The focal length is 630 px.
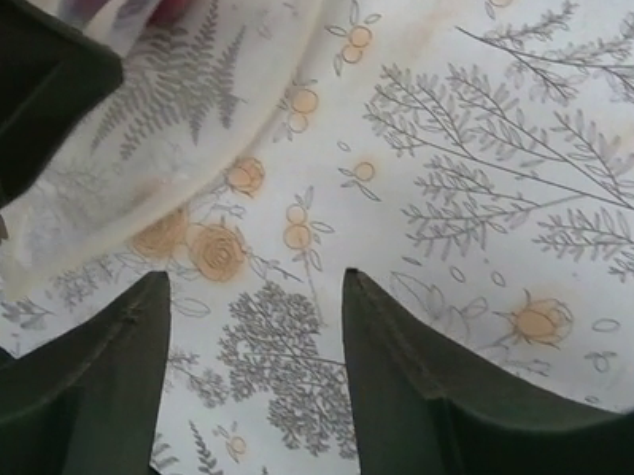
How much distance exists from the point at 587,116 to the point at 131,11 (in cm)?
20.3

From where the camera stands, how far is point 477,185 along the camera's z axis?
251mm

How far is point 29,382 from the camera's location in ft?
0.265

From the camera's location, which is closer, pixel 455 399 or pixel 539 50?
pixel 455 399

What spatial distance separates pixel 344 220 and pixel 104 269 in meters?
0.137

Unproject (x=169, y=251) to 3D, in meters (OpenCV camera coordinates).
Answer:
(-0.074, 0.007, 0.307)

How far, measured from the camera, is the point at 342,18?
27.1 cm

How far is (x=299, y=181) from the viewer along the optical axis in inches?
11.02

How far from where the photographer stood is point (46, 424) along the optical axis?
65 millimetres

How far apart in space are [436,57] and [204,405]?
0.625ft

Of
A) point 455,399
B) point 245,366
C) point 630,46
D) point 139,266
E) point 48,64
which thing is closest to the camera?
point 455,399

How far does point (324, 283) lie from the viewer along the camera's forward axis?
0.905ft

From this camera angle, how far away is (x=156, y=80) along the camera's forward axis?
1.015 ft

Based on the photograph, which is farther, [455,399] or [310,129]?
[310,129]

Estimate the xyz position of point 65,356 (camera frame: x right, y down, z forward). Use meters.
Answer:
(-0.038, 0.018, 0.091)

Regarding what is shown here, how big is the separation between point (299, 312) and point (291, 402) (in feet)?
0.134

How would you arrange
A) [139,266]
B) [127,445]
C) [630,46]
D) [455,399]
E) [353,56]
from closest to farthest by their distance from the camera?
[455,399]
[127,445]
[630,46]
[353,56]
[139,266]

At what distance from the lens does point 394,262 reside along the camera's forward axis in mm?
264

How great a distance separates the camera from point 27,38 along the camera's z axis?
0.173 m

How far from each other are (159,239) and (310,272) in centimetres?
8.4

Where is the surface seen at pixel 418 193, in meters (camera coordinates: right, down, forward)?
(0.041, -0.018, 0.260)

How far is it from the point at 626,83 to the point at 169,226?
0.676ft

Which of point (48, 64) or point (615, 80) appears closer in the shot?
point (48, 64)
